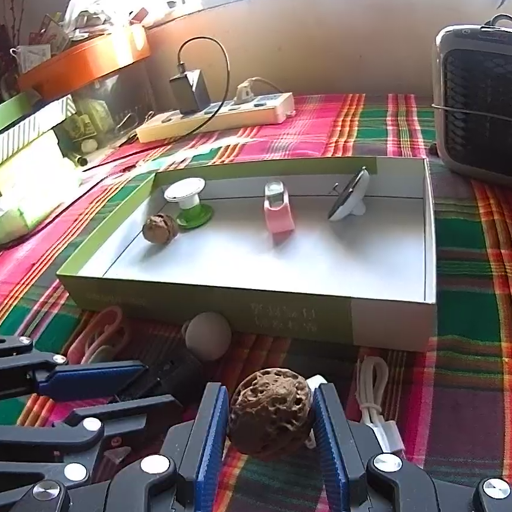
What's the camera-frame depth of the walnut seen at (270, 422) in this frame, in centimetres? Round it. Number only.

10

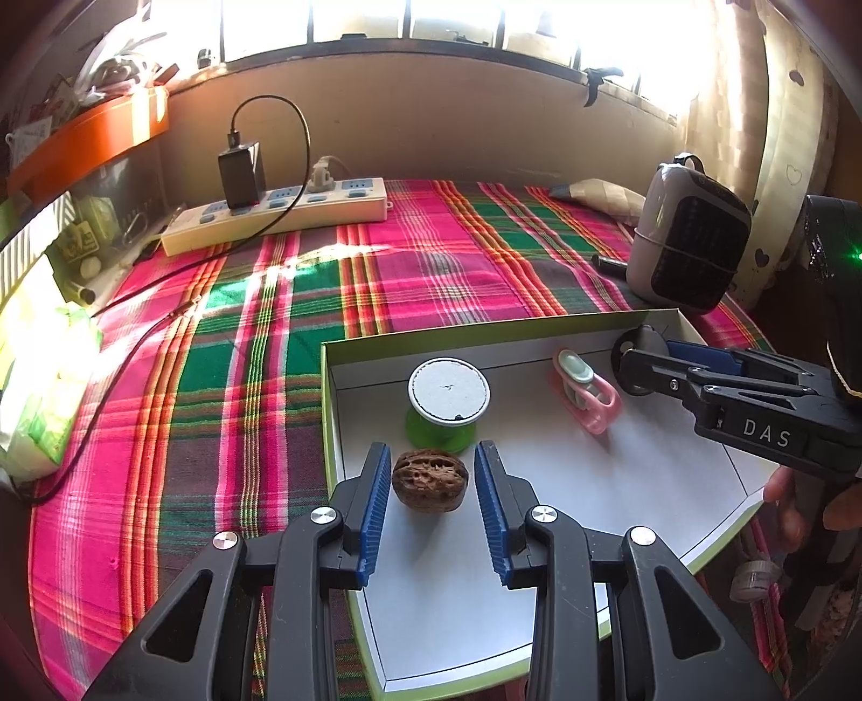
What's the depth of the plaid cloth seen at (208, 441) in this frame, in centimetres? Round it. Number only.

14

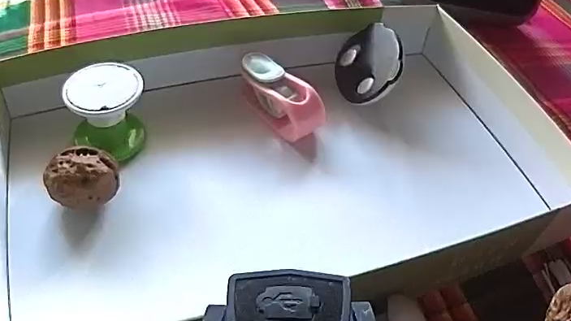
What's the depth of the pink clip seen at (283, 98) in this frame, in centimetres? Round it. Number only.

22

